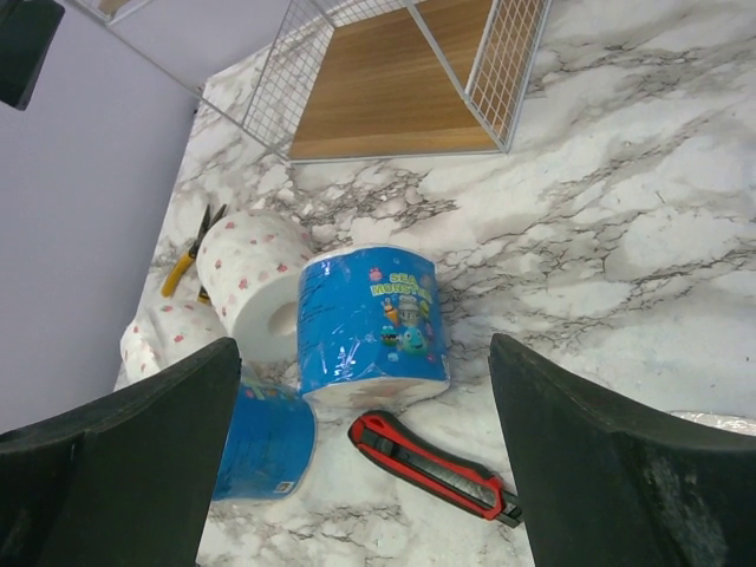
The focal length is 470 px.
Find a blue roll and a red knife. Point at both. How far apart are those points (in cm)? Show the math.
Blue roll: pixel (369, 320), depth ≈ 31.5 cm
Red knife: pixel (431, 467), depth ≈ 34.9 cm
Offset across the image ≈ 12.2 cm
Depth offset = 34.9 − 31.5 = 3.4 cm
Total distance = √(offset across the image² + depth offset²) = √(12.2² + 3.4²) = 12.7 cm
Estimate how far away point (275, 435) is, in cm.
40.0
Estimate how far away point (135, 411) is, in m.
0.088
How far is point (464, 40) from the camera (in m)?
0.461
